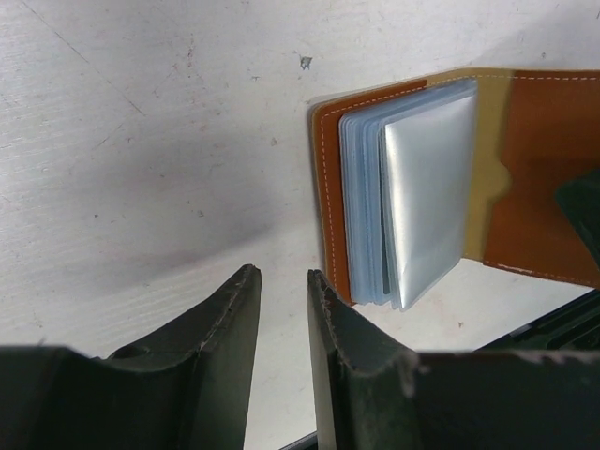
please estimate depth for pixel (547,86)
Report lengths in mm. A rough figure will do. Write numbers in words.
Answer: One hundred seventy-five millimetres
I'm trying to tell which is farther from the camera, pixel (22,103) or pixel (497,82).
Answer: Pixel (497,82)
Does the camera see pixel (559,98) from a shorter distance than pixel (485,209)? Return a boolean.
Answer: True
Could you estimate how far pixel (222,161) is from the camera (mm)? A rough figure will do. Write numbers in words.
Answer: One hundred fifty-three millimetres
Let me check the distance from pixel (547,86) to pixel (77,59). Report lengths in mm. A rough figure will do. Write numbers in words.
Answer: One hundred eighty-one millimetres
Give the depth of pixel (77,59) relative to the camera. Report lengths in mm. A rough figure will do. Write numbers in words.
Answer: One hundred nineteen millimetres
